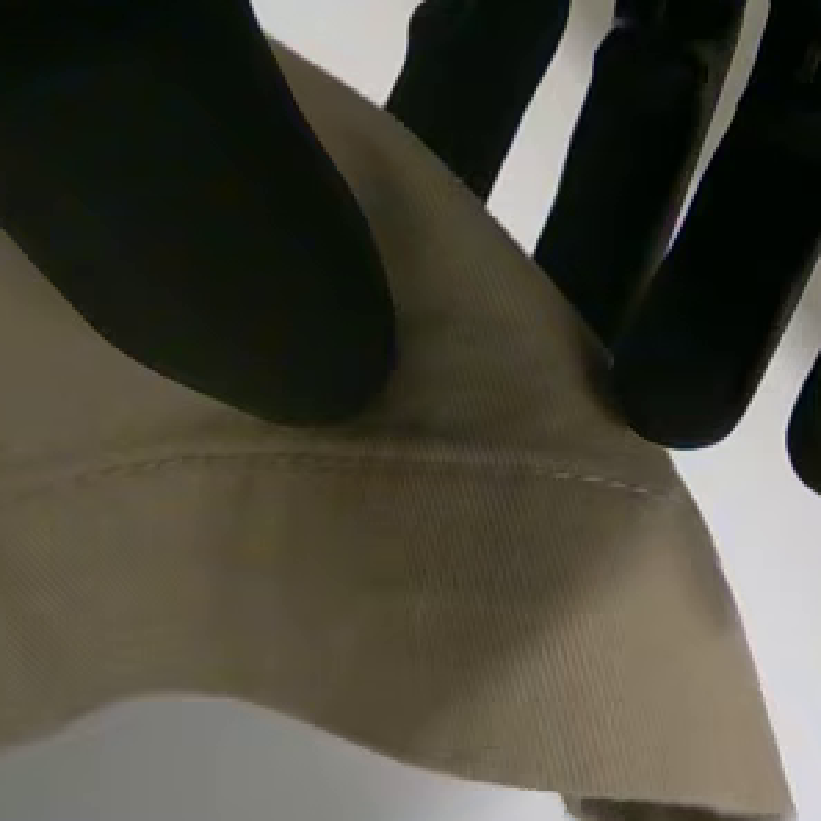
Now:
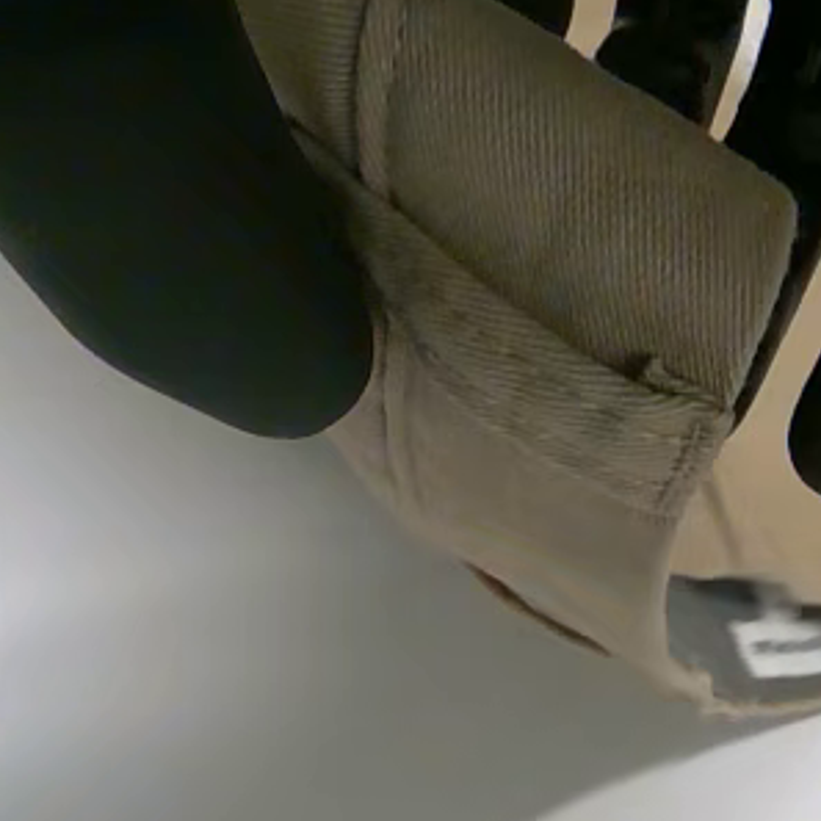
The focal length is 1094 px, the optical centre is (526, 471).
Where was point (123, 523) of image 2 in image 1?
out of view
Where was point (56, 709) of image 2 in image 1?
out of view
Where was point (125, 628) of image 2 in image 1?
out of view
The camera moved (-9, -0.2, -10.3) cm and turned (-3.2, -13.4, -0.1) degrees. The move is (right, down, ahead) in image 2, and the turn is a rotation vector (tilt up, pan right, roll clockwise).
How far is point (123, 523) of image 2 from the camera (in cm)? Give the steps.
In image 1: out of view, so can't triangulate
Depth by eye ≈ 25.5 cm
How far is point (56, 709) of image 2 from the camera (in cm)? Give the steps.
In image 1: out of view, so can't triangulate
Depth by eye ≈ 22.5 cm
